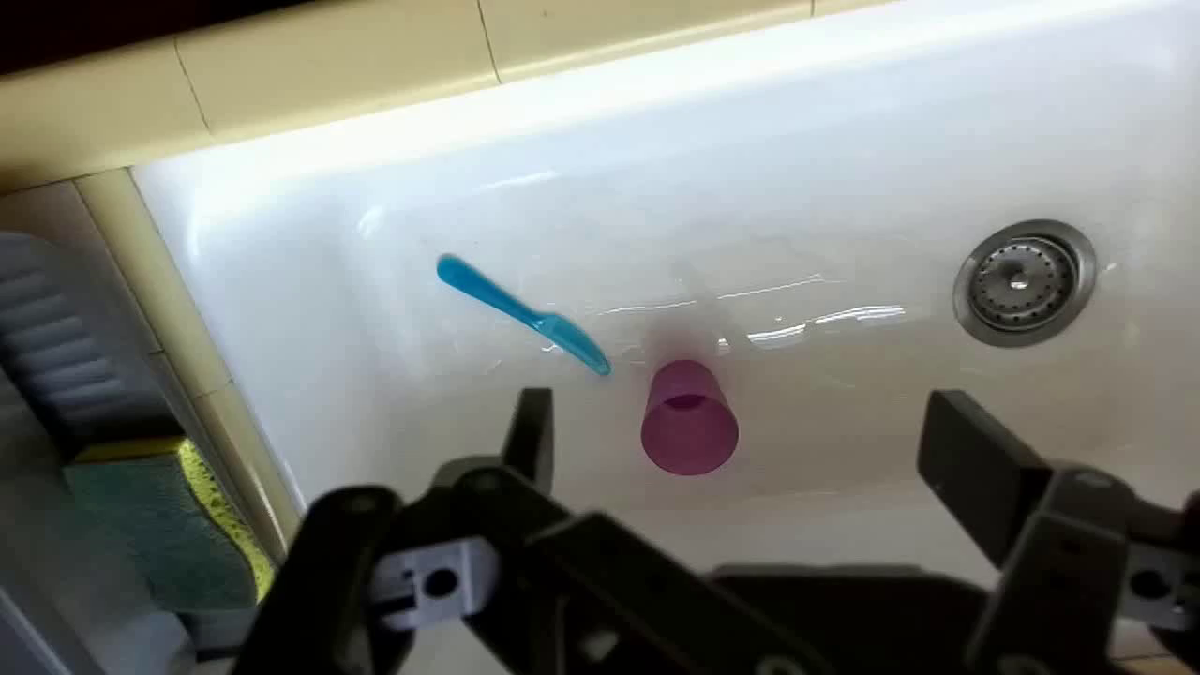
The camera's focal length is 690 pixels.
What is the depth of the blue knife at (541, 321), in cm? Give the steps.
True span: about 17.1 cm
Endpoints: (438, 260), (610, 362)
Apparent span = sqrt((610 - 438)^2 + (362 - 260)^2) = 200 px
Distance = focal length * true span / apparent span = 690 * 17.1 / 200 = 59.0 cm
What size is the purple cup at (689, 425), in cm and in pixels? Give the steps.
True span: about 10.2 cm
Endpoints: (689, 359), (689, 475)
Apparent span = 475 - 359 = 116 px
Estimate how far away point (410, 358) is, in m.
0.609
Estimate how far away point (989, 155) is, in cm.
52.5
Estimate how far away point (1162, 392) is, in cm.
60.1
